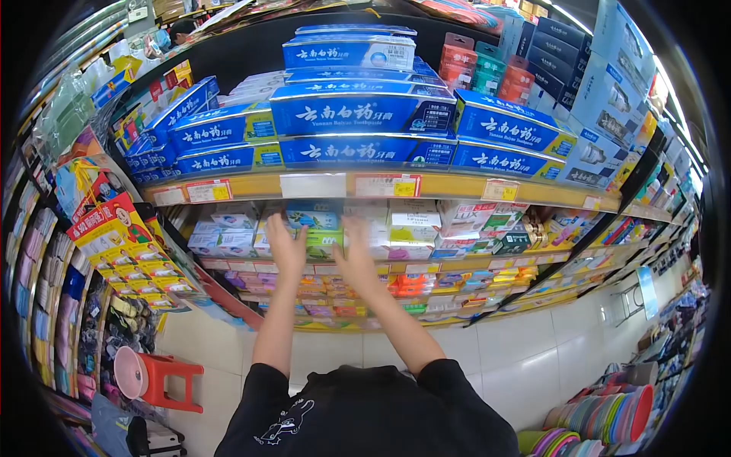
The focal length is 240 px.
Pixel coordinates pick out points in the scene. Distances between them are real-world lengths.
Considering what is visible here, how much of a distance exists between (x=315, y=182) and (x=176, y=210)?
0.44 meters

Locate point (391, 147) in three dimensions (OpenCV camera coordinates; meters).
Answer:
(0.039, -0.107, 0.288)

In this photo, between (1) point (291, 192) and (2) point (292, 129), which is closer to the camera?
(2) point (292, 129)

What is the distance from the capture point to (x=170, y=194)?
0.31 meters

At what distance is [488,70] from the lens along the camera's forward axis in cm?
27.9

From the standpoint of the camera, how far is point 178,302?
1.593 ft

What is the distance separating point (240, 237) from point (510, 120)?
0.57m

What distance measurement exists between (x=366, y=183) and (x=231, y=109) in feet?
0.72

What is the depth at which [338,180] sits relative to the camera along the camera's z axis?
0.32 meters

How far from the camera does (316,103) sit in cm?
23.2

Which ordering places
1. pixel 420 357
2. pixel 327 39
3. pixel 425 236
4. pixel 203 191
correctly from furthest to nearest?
pixel 425 236
pixel 420 357
pixel 203 191
pixel 327 39

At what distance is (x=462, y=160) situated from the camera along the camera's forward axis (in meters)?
0.30

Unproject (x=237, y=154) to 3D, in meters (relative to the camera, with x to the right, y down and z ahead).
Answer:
(-0.175, -0.108, 0.285)

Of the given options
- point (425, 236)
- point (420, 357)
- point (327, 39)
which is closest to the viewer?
point (327, 39)

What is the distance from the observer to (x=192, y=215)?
55.2 cm

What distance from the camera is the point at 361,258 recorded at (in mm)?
418

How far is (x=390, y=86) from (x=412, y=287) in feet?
2.02

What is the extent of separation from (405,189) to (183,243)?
0.54m

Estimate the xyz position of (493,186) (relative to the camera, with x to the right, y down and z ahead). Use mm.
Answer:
(211, -71, 326)

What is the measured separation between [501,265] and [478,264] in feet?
0.26

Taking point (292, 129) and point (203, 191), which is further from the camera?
point (203, 191)

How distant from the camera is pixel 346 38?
0.25 metres

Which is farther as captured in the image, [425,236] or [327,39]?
[425,236]
